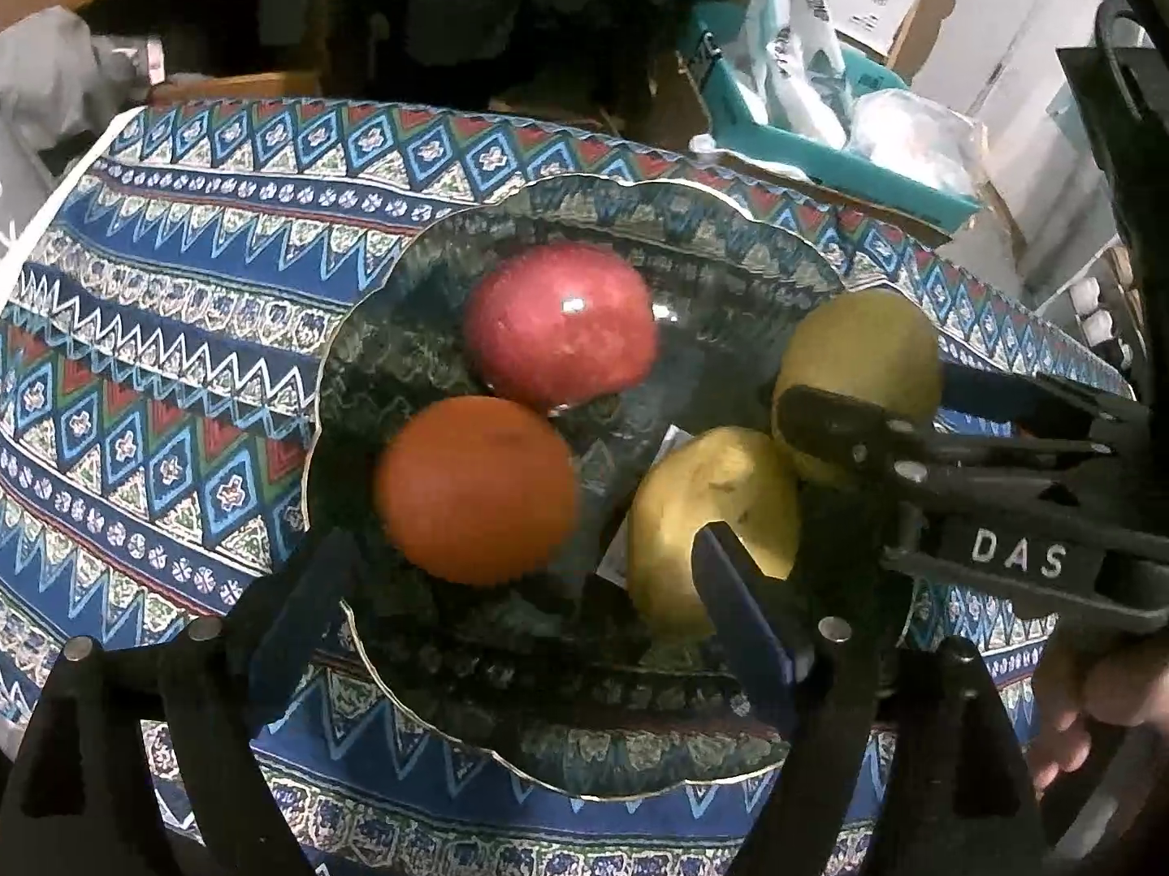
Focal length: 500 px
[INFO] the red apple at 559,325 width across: 68 mm
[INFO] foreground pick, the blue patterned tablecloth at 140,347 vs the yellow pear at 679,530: The yellow pear
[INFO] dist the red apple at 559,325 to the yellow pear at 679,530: 76 mm
